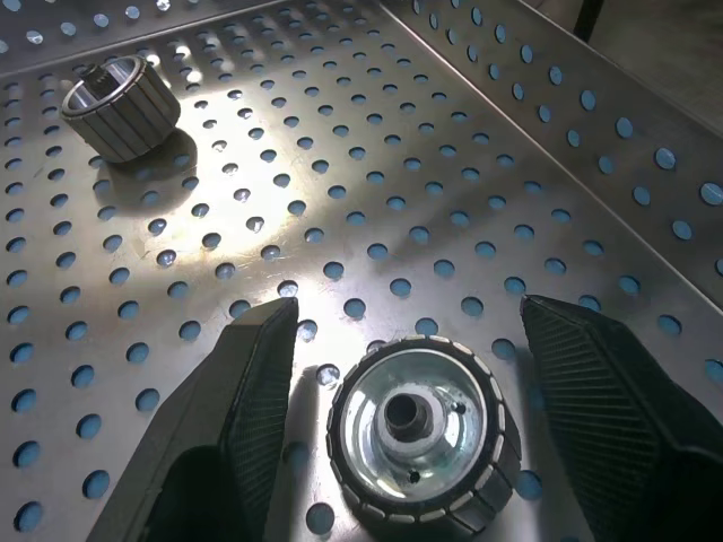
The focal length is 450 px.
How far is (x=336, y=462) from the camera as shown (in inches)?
3.43

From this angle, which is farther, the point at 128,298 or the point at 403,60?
the point at 403,60

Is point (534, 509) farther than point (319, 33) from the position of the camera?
No

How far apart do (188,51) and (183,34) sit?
15 mm

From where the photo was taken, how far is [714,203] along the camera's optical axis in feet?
0.380

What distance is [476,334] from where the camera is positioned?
0.122 m

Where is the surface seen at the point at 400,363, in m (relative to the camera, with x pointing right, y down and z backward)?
(0.008, 0.019, -0.096)

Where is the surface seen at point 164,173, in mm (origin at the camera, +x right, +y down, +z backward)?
(-75, -38, -166)

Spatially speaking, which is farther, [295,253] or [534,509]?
[295,253]

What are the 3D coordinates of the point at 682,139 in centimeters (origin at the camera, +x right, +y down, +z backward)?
(8.7, -3.6, -11.8)

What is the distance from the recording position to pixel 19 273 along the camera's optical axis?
144 mm

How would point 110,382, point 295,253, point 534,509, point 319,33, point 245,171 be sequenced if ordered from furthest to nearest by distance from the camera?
point 319,33
point 245,171
point 295,253
point 110,382
point 534,509

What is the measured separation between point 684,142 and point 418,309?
0.085 meters

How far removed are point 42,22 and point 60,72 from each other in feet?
0.076

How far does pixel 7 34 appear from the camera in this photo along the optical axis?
7.77 inches

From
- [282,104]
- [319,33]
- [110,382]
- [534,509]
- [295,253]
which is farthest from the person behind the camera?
[319,33]

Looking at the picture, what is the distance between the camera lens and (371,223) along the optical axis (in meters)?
0.147

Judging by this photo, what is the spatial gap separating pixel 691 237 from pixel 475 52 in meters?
0.109

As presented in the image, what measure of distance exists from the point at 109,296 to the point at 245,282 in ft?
0.140

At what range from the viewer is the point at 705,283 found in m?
0.123

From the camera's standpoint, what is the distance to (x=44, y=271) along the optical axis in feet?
0.468

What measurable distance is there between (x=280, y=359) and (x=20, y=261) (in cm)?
11.0

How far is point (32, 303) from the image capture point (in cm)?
13.6
